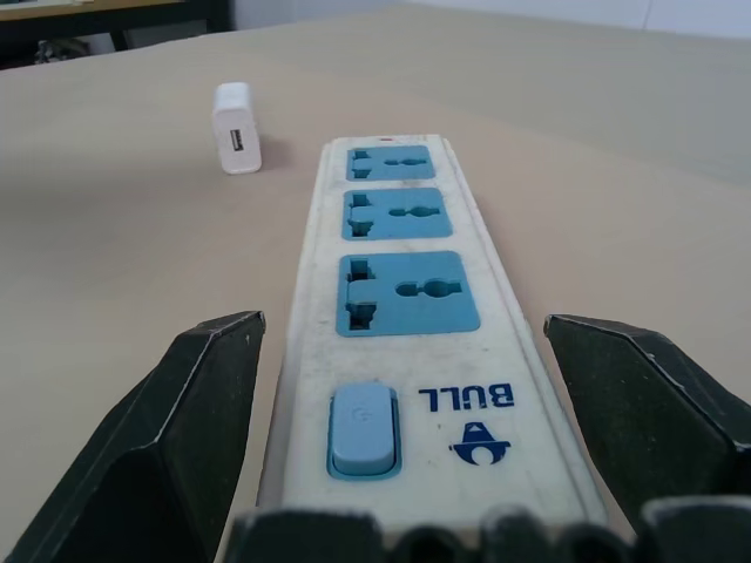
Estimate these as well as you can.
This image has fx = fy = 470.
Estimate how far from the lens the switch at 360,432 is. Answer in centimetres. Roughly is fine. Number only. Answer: 8
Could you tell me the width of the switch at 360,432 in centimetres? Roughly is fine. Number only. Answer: 1
